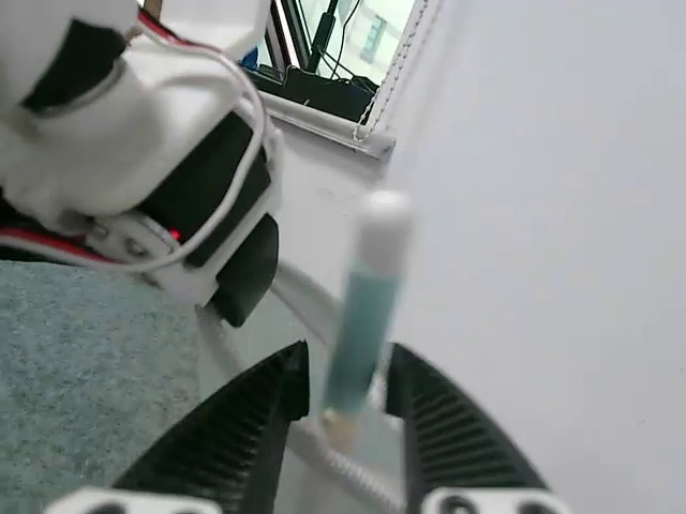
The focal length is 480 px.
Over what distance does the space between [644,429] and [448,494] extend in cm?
39.9

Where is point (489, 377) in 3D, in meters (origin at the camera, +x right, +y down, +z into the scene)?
(0.137, 0.120, 0.483)

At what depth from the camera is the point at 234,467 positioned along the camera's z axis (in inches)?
3.29

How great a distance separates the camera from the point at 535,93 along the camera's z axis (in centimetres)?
48.8

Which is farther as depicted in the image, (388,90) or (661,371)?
(388,90)

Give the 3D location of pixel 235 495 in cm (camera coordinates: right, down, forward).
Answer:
(-1.9, 3.8, 7.8)

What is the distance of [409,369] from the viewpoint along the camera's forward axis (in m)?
0.114

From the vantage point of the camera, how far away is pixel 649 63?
0.421m

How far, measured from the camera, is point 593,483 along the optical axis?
409mm

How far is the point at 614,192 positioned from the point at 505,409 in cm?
22.5

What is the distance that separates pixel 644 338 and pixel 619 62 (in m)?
0.247

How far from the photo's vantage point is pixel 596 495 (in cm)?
40.7

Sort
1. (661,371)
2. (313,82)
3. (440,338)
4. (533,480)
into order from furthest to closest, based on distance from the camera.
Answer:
(313,82), (440,338), (661,371), (533,480)

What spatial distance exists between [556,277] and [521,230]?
58 mm

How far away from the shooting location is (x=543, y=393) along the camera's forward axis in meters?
0.445

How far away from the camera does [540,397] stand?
1.467 ft

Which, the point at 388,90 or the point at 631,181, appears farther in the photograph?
the point at 388,90

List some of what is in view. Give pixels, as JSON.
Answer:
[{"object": "white cap", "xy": [384, 223]}]
